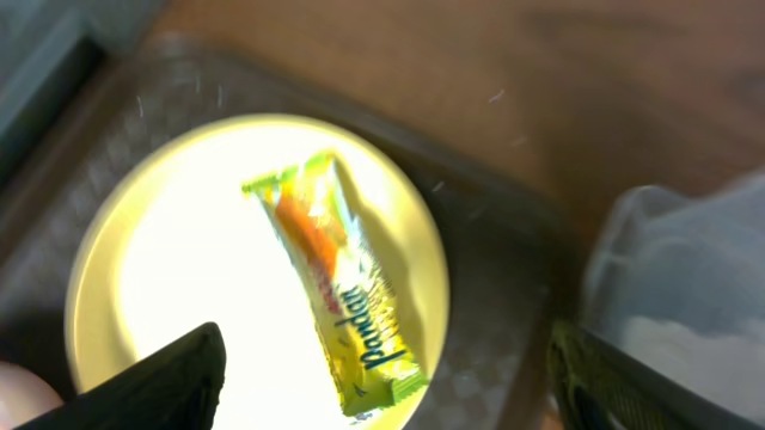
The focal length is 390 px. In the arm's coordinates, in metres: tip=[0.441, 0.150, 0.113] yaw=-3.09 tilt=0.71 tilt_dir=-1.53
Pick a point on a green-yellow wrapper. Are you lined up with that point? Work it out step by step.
Green-yellow wrapper: pixel (378, 375)
Where the gripper would land if lowered straight down: (377, 341)
Offset right in the picture ~ 0.001 m
Offset up in the picture ~ -0.016 m
Picture right, in the arm's axes = (cos(yaw), sin(yaw)) = (cos(-3.09), sin(-3.09)) = (-0.999, -0.052)
Picture up, in the arm's axes = (-sin(yaw), cos(yaw)) = (0.052, -0.999)
Move = offset right * picture right + offset up * picture up = 0.001 * (-0.999, -0.052) + (-0.016) * (0.052, -0.999) = (-0.002, 0.016) m
Goal = tip + move = (0.441, 0.150) + (-0.002, 0.016) = (0.439, 0.166) m
Length of the move = sqrt((-0.002)**2 + 0.016**2) = 0.016 m
Lined up (within 0.02 m)? 0.016 < 0.02, so yes
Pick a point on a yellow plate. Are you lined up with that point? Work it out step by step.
Yellow plate: pixel (163, 204)
Where the gripper would land if lowered straight down: (377, 341)
Offset right in the picture ~ -0.118 m
Offset up in the picture ~ 0.070 m
Picture right, in the arm's axes = (cos(yaw), sin(yaw)) = (cos(-3.09), sin(-3.09)) = (-0.999, -0.052)
Picture up, in the arm's axes = (-sin(yaw), cos(yaw)) = (0.052, -0.999)
Move = offset right * picture right + offset up * picture up = -0.118 * (-0.999, -0.052) + 0.070 * (0.052, -0.999) = (0.122, -0.064) m
Goal = tip + move = (0.441, 0.150) + (0.122, -0.064) = (0.563, 0.086) m
Length of the move = sqrt(0.122**2 + (-0.064)**2) = 0.138 m
Lined up (within 0.02 m)? 0.138 >= 0.02, so no
